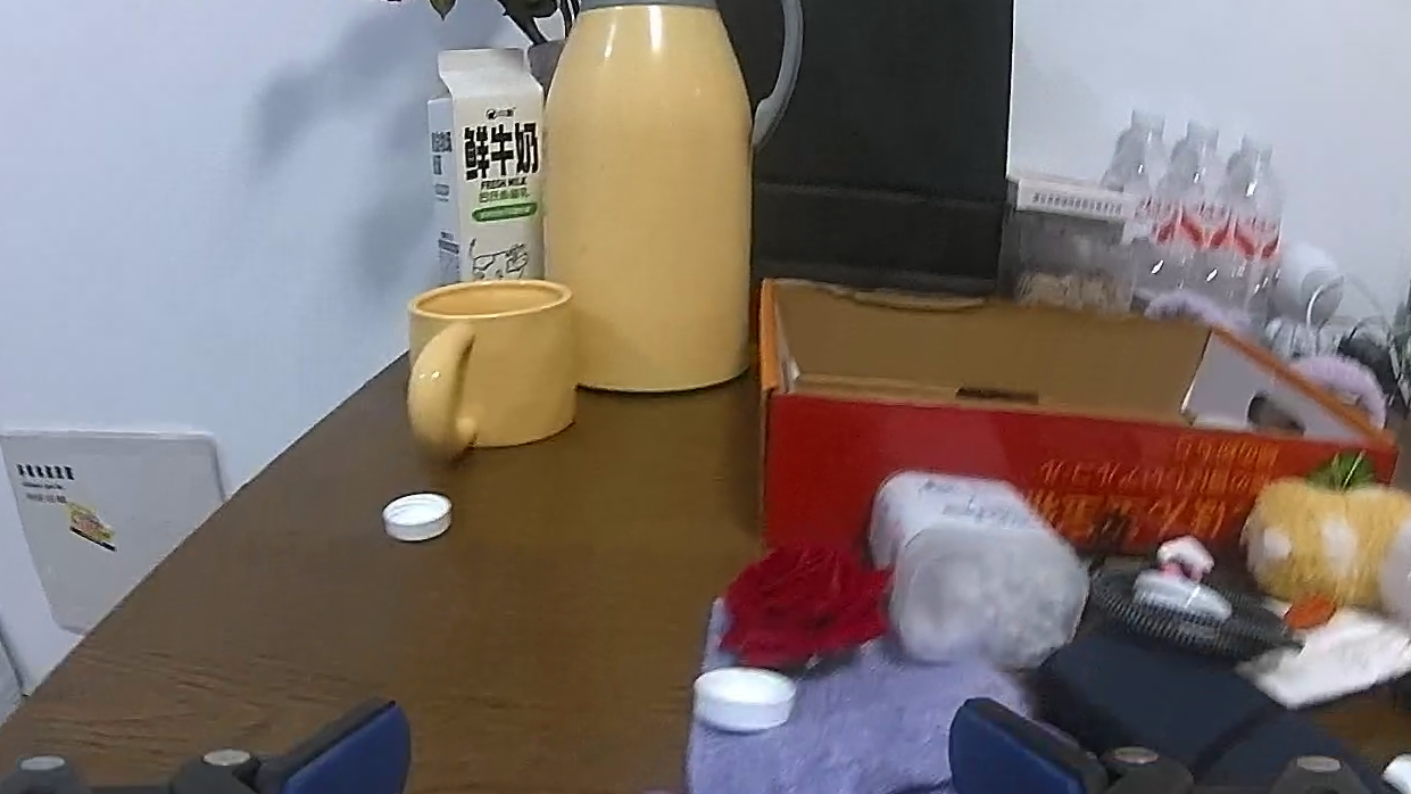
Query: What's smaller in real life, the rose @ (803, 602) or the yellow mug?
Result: rose
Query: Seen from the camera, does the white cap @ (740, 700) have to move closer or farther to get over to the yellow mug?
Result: farther
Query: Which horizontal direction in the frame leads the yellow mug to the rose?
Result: right
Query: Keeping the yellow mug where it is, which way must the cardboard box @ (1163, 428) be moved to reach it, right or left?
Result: left
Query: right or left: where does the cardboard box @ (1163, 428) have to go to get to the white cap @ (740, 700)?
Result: left
